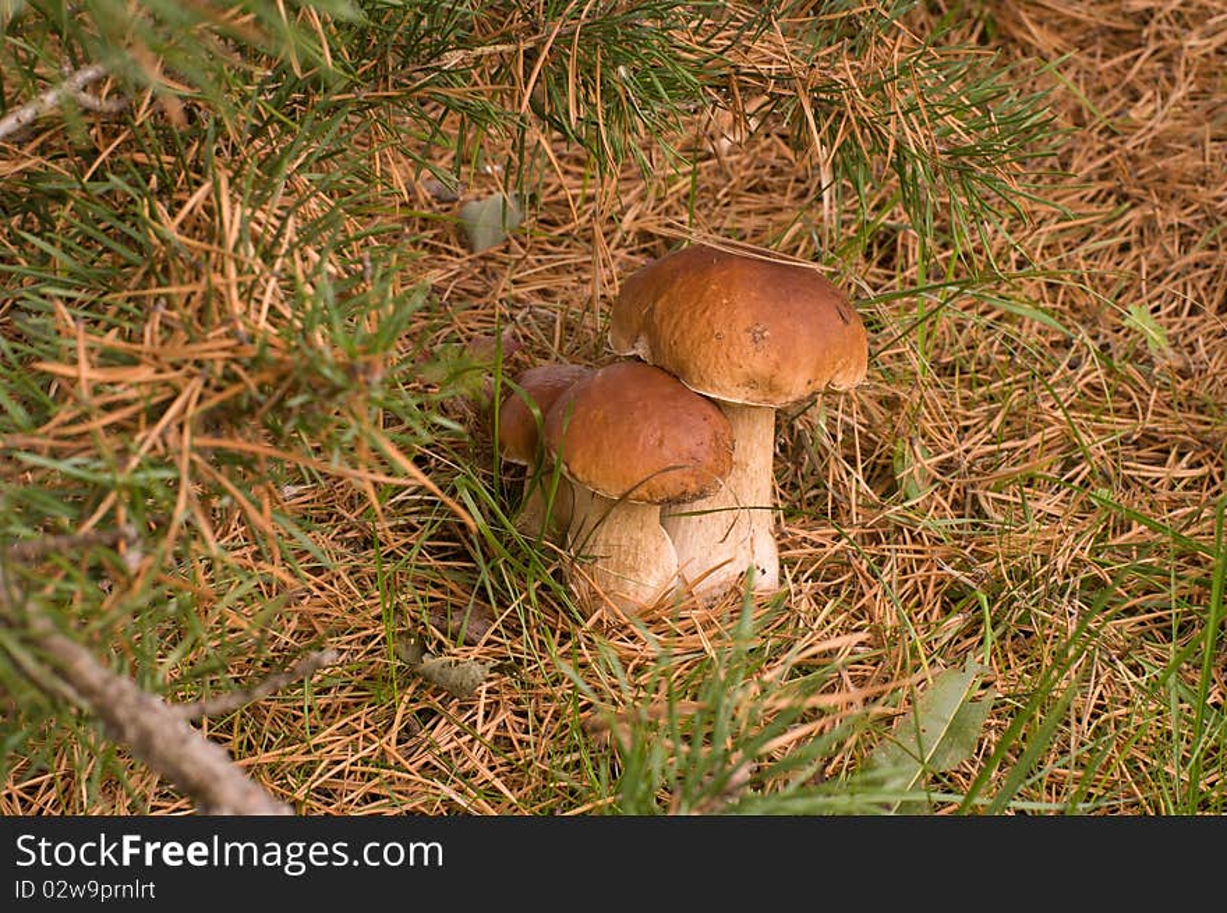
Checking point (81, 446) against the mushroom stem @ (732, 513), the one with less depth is point (81, 446).
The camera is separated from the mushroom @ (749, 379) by 66.8 cm.
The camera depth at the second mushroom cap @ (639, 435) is 66.1 cm.
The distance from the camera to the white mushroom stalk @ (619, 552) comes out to 71.0 cm.
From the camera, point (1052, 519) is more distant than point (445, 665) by 10.6 cm.
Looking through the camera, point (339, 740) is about 64.5 cm away.
